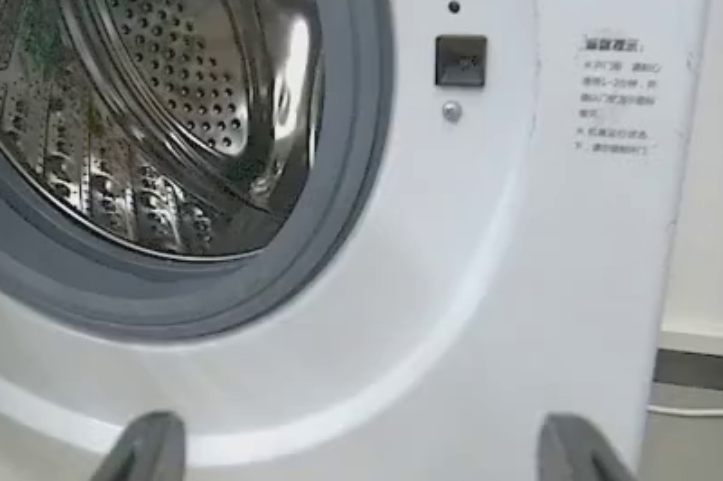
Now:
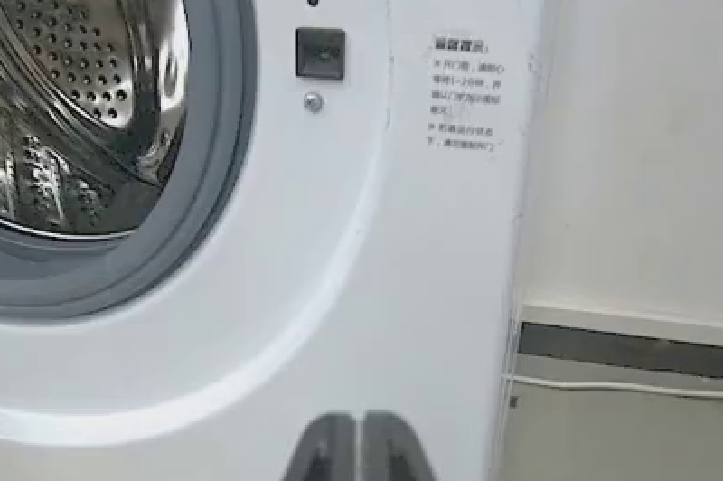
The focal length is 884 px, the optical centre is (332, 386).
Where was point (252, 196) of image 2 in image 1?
[386, 207]
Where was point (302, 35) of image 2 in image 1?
[442, 42]
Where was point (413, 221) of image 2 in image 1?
[556, 230]
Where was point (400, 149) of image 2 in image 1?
[545, 154]
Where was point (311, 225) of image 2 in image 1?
[446, 237]
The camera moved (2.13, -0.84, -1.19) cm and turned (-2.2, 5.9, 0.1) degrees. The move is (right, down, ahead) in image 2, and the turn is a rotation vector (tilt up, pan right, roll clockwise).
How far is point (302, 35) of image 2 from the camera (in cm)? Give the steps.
Same point in image 1: (442, 42)
Lens distortion: small
Without the rotation = (442, 42) rotated by (2.2, -5.9, -0.1) degrees = (351, 5)
Parallax in x = 351 - 302 = 49 px
Pixels from centre = 351 - 332 = 19 px
Depth = (focal length * move right - pixels from centre * move ahead) / parallax = (884 * 2.13 - 19 * (-1.19)) / 49 = (1882.92 - (-22.61)) / 49 = 1905.53 / 49 = 38.9 cm
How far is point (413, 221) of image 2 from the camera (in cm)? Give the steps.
Same point in image 1: (556, 230)
Lens distortion: small
Without the rotation = (556, 230) rotated by (2.2, -5.9, -0.1) degrees = (462, 198)
Parallax in x = 462 - 413 = 49 px
Pixels from centre = 462 - 332 = 130 px
Depth = (focal length * move right - pixels from centre * move ahead) / parallax = (884 * 2.13 - 130 * (-1.19)) / 49 = (1882.92 - (-154.7)) / 49 = 2037.62 / 49 = 41.6 cm
